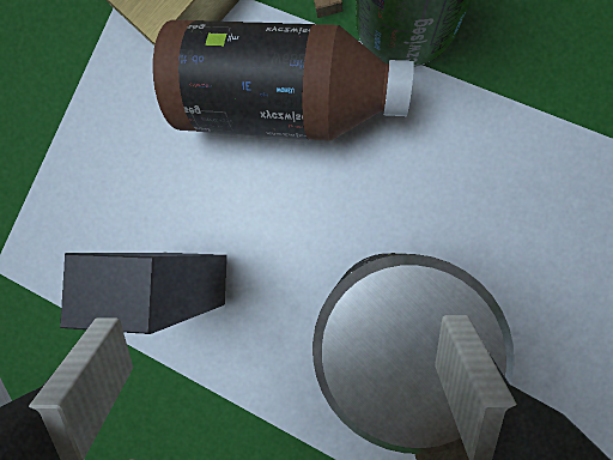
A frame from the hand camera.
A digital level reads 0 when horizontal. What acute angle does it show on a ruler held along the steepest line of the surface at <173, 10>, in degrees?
0°
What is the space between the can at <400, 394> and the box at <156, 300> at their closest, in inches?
2.8 inches
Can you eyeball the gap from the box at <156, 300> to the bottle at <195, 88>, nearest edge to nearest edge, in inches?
3.0 inches
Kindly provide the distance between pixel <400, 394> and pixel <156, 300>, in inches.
4.3 inches
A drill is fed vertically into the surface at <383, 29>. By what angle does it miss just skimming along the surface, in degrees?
0°
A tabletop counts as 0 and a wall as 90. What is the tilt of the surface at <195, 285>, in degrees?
90°
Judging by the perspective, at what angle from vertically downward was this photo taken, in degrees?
8°
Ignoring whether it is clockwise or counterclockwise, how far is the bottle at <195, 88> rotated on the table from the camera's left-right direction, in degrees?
6°
